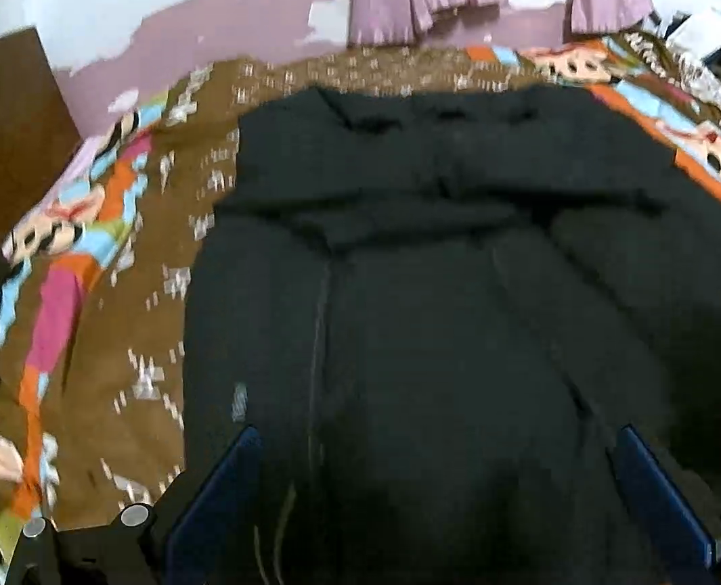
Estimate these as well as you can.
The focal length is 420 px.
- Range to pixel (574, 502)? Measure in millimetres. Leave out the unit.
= 152
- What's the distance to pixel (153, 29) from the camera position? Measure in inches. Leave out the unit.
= 38.6
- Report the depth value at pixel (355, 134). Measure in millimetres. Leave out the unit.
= 442
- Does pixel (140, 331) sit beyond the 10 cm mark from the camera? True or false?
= True.
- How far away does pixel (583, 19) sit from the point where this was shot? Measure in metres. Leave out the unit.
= 1.045
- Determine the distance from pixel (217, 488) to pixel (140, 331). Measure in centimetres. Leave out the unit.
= 26.6
